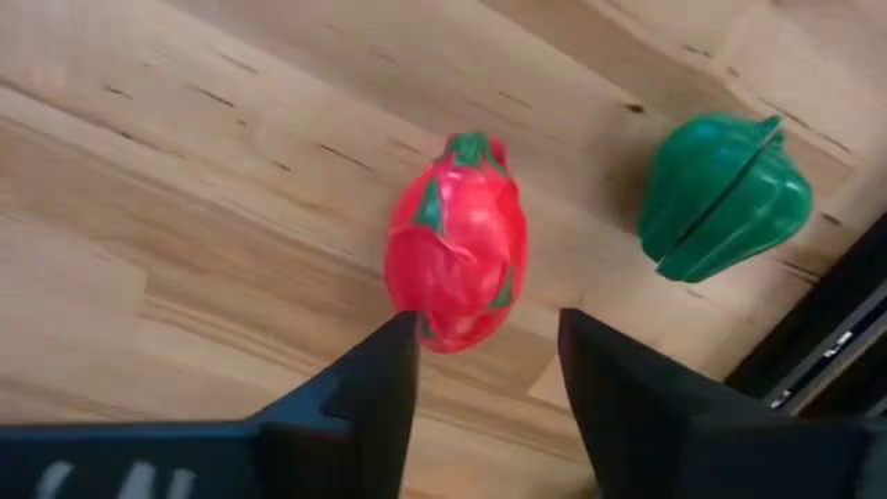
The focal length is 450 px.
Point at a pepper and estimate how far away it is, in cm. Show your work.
Location: (722, 204)
Edge pixels: (684, 123), (746, 258)
Size in pixels = sqrt((746 - 684)^2 + (258 - 123)^2) = 149 px
Physical size ≈ 4.7 cm
Depth = focal length * physical size / size in pixels = 450 * 4.7 / 149 = 14.2 cm
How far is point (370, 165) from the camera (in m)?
0.159
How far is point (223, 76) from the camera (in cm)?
14.3
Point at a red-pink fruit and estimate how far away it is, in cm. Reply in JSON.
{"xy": [458, 261], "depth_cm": 12.0}
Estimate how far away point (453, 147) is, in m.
0.131
